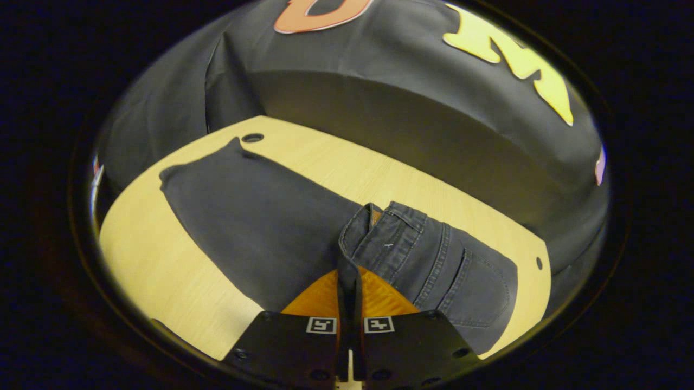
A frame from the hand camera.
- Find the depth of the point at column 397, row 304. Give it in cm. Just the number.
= 8.3
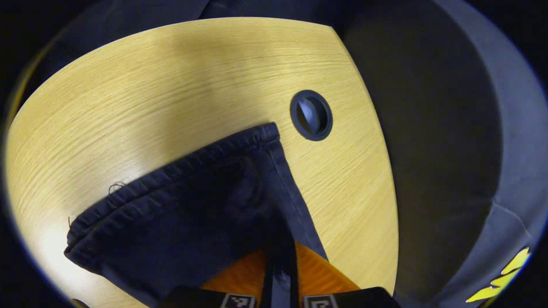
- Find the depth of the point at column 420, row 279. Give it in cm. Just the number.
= 24.1
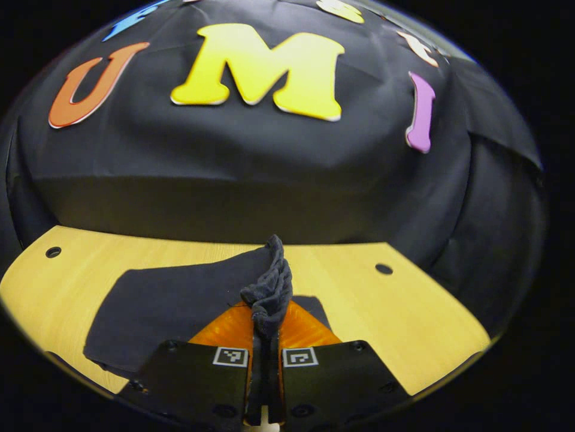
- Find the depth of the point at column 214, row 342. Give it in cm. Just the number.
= 6.6
